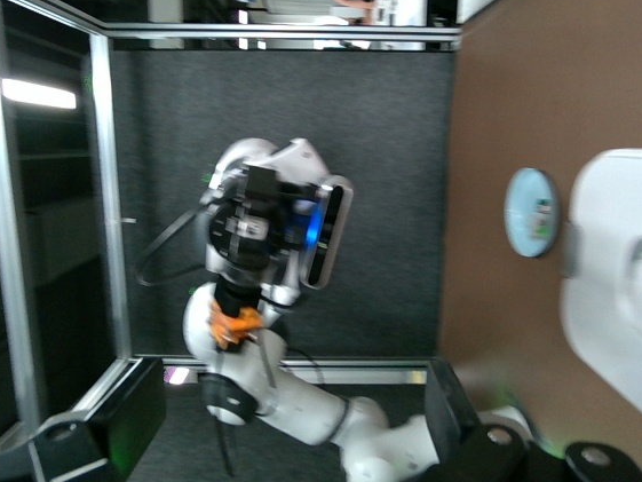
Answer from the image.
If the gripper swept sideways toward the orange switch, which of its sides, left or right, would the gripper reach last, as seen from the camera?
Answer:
left
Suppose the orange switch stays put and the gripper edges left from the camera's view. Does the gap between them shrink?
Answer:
yes
